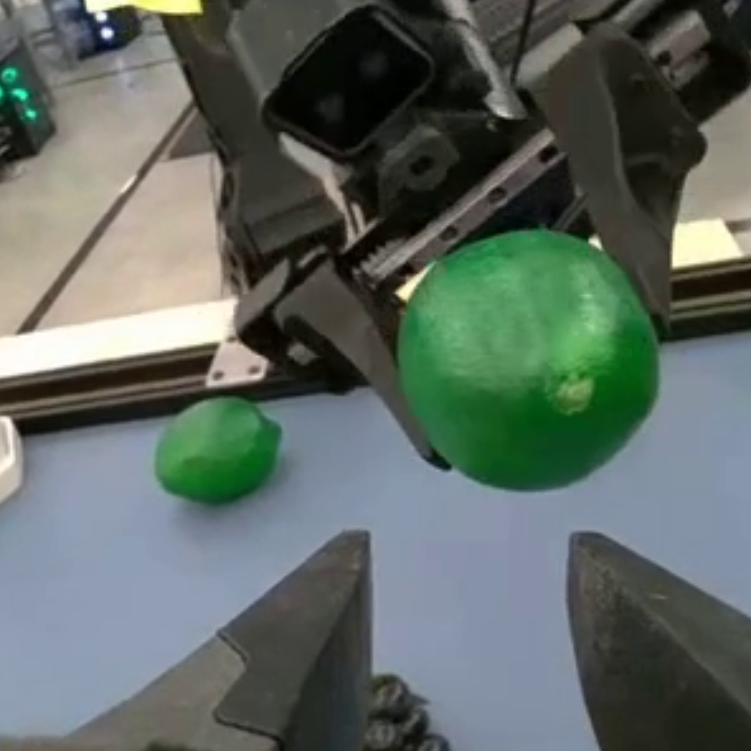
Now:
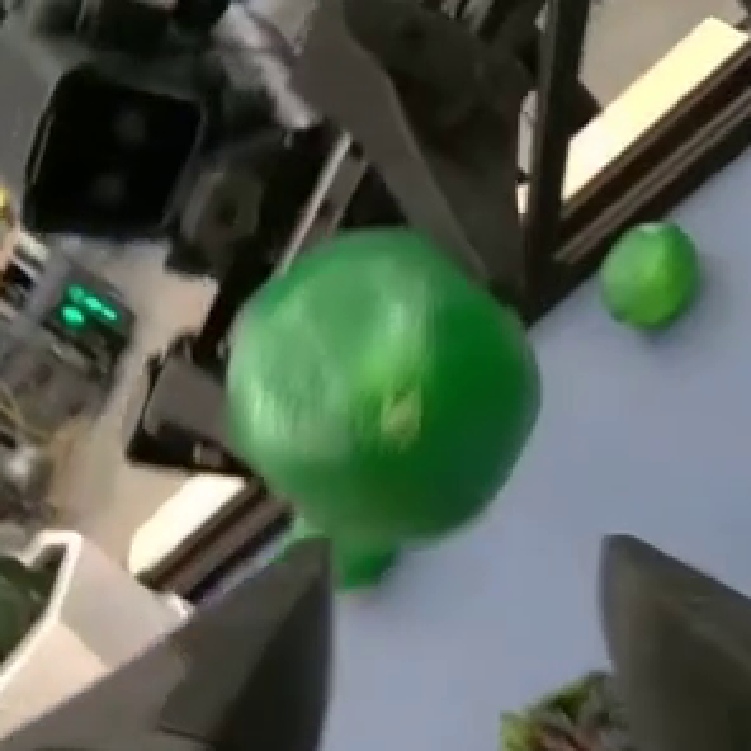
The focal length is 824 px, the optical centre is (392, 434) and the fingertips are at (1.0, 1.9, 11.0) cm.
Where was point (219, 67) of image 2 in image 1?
[457, 43]
